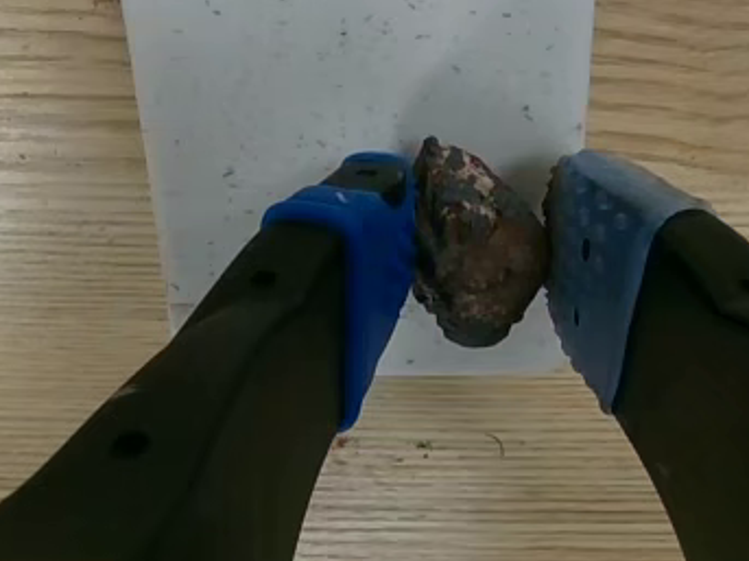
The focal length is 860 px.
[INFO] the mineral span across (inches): 0.8
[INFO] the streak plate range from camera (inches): 4.3
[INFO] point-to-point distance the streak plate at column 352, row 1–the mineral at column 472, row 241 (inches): 1.7
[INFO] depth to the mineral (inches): 5.2
